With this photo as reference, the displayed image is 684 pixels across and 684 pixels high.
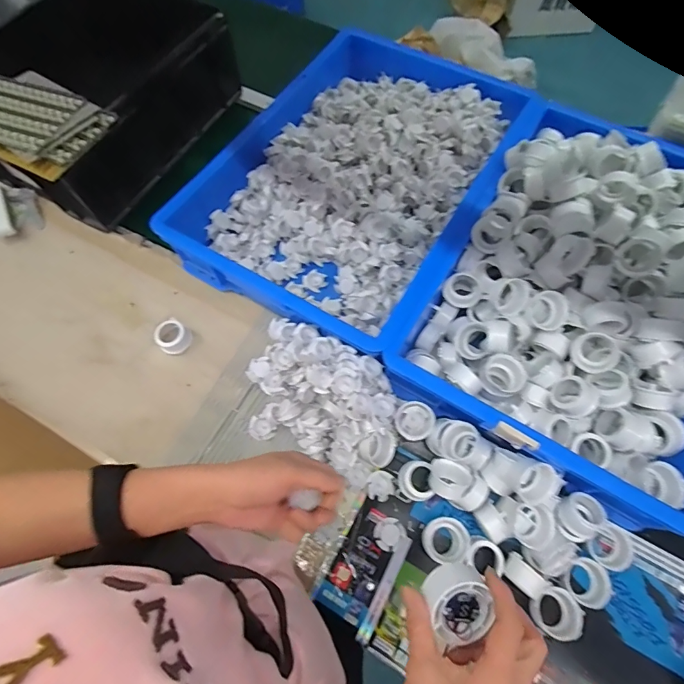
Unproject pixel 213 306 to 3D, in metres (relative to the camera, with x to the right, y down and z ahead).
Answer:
(-0.225, -0.063, 0.694)

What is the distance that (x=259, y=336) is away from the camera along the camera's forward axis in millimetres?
657

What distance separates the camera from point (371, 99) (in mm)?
770

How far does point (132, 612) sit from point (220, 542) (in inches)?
8.92

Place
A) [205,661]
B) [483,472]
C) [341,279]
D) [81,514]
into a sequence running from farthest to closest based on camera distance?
1. [341,279]
2. [483,472]
3. [81,514]
4. [205,661]

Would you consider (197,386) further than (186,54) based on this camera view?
No

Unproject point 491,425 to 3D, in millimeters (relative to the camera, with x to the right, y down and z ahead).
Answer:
(185, 104, 491)

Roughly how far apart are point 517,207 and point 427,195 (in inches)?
6.65

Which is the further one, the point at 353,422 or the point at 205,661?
the point at 353,422

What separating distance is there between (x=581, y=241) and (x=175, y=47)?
748 mm

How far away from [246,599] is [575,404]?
0.44 m

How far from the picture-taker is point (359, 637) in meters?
0.50

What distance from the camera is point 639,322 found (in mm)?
526

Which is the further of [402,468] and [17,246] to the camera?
[17,246]

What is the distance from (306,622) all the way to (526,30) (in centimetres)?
272.2

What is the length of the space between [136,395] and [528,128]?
2.628 ft

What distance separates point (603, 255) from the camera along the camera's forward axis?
58.3cm

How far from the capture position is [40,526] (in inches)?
11.78

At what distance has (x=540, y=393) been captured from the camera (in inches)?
21.33

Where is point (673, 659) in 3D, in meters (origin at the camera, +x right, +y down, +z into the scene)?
(0.406, 0.390, 0.485)

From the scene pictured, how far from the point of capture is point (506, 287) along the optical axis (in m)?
0.60

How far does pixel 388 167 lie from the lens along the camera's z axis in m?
0.71

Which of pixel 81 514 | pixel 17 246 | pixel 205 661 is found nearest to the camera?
pixel 205 661
